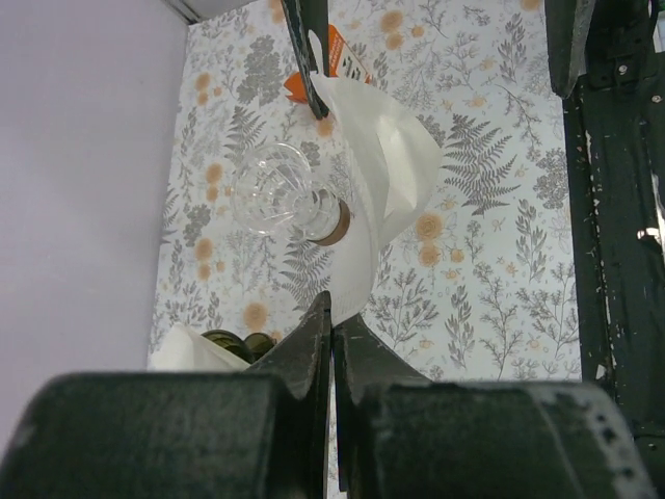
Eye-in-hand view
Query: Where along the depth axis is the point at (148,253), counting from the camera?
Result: approximately 78.1 cm
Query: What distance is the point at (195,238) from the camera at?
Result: approximately 76.1 cm
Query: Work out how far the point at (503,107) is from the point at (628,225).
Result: approximately 22.1 cm
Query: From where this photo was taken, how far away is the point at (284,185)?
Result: approximately 48.8 cm
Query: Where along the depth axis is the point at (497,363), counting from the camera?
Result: approximately 50.6 cm
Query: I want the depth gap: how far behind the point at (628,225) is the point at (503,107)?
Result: approximately 9.0 cm
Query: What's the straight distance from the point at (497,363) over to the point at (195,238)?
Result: approximately 55.5 cm
